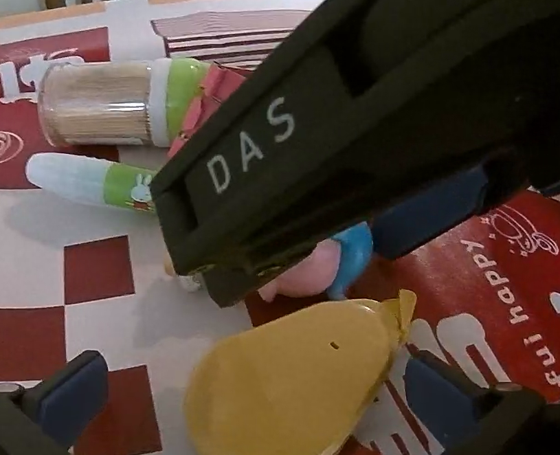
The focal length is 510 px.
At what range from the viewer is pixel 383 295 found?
7.51 inches

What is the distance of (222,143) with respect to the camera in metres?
0.080

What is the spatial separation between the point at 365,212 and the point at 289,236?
0.014 m

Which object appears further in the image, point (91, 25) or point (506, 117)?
point (91, 25)

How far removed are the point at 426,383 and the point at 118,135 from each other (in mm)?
186

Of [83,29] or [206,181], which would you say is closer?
[206,181]

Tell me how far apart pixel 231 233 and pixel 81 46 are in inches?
13.42

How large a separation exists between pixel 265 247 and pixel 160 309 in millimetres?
106

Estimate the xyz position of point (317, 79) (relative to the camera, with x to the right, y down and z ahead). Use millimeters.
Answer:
(5, -19, 64)

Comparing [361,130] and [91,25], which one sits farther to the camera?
[91,25]

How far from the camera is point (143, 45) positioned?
0.318 metres

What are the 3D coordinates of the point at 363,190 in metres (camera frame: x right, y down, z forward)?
(0.013, -0.006, 0.078)

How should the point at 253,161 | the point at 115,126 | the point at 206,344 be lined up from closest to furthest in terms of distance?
the point at 253,161 → the point at 206,344 → the point at 115,126

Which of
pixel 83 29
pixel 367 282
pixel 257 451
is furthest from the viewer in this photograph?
pixel 83 29

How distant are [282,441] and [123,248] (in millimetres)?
108

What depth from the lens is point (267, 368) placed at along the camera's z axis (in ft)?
0.492

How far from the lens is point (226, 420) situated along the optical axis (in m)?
0.138

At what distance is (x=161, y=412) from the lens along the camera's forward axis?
153 mm

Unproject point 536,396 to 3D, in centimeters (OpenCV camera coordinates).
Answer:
(5.0, 3.3, 8.8)

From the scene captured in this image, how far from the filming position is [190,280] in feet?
0.620

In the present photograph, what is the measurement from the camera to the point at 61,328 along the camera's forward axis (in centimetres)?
17.2

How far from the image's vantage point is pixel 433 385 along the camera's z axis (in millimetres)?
117

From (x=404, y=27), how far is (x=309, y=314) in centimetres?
12.2
